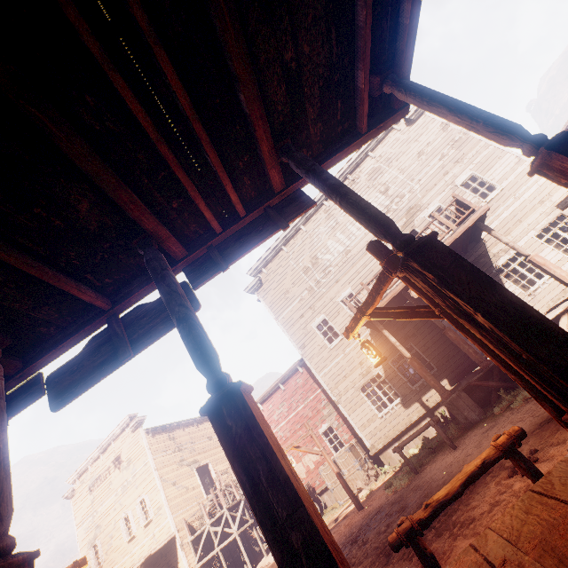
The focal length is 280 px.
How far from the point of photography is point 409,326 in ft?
43.8

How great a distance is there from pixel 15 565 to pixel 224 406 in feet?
6.10

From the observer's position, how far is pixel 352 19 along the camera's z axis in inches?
119

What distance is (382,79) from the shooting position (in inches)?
143

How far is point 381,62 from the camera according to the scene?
3.59 meters

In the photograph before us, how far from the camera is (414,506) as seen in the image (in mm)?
6730

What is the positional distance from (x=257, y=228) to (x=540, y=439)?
6.20 m

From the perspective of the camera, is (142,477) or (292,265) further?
(142,477)

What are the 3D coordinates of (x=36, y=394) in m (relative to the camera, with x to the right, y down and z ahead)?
(-2.91, 1.30, 3.34)

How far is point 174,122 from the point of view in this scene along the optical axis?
107 inches

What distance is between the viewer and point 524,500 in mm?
1789

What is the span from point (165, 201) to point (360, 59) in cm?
276

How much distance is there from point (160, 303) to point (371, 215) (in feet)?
8.92

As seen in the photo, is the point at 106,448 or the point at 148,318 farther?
the point at 106,448

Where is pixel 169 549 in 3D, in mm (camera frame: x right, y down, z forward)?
(-7284, 16847, 18000)

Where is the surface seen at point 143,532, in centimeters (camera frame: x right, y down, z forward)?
(-956, 1685, 1930)

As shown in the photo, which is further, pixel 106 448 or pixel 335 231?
pixel 106 448

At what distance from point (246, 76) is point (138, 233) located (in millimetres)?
1949

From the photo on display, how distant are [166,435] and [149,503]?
4399mm

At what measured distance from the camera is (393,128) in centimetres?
1611

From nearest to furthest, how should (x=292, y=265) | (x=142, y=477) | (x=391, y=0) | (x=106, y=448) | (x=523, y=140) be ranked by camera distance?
(x=523, y=140) < (x=391, y=0) < (x=292, y=265) < (x=142, y=477) < (x=106, y=448)

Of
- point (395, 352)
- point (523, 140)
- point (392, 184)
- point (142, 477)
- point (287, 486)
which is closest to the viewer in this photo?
point (287, 486)

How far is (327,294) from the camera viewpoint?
15.8 meters
